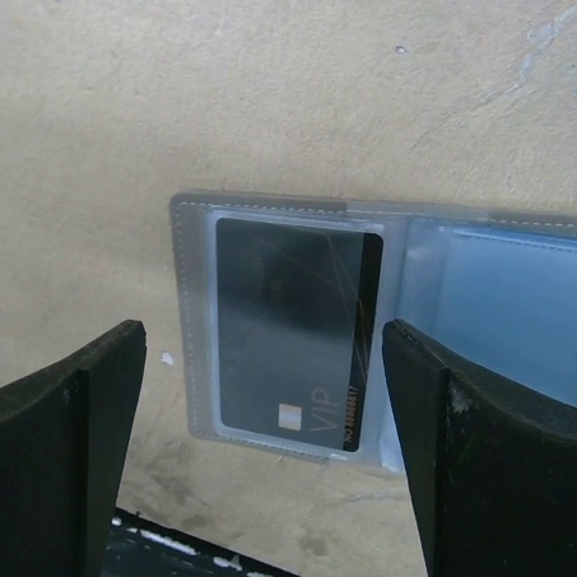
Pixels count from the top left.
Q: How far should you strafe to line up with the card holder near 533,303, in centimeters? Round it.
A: Roughly 8 centimeters right for the card holder near 533,303.
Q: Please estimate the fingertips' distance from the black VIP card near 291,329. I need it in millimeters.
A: Roughly 25 millimeters.
